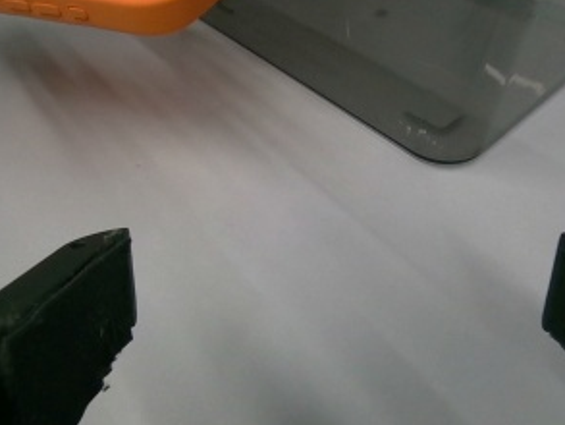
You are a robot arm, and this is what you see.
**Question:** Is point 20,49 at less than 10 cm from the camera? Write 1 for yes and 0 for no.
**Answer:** 0

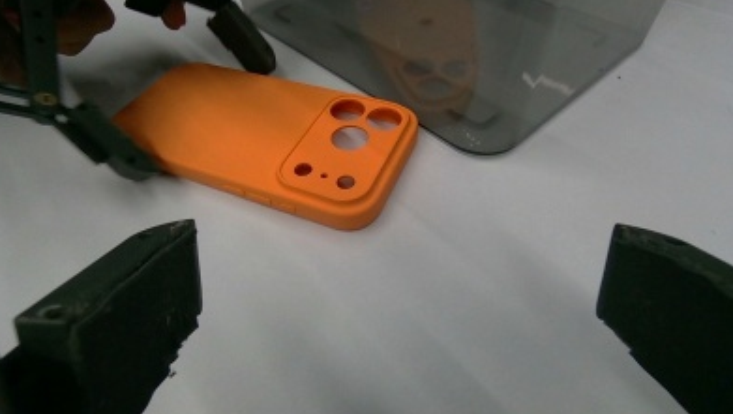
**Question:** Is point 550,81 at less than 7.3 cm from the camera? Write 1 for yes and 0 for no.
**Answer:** 0

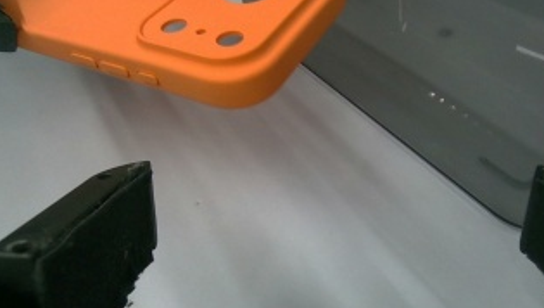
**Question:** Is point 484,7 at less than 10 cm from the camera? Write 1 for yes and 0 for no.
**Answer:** 0

